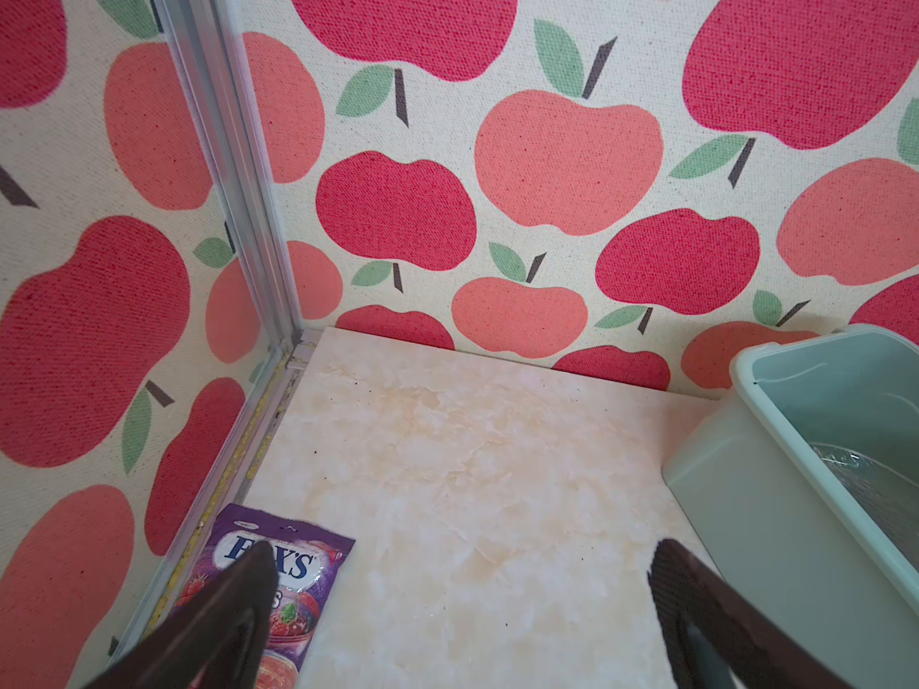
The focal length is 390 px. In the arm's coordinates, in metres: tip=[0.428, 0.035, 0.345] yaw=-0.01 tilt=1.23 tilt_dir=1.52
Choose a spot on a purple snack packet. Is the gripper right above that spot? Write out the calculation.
Purple snack packet: pixel (311, 551)
Spot straight below the gripper: (417, 680)
Offset right in the picture ≈ -0.108 m
Offset up in the picture ≈ 0.087 m
Picture right, in the arm's axes = (cos(yaw), sin(yaw)) = (cos(-0.01), sin(-0.01)) = (1.000, -0.010)
Picture up, in the arm's axes = (-sin(yaw), cos(yaw)) = (0.010, 1.000)
Move = offset right × picture right + offset up × picture up = -0.108 × (1.000, -0.010) + 0.087 × (0.010, 1.000) = (-0.107, 0.088) m
Target = tip + move = (0.428, 0.035) + (-0.107, 0.088) = (0.321, 0.123) m
Distance to move = √((-0.107)² + 0.088²) = 0.139 m
Lined up (within 0.02 m)? 0.139 ≥ 0.02, so no
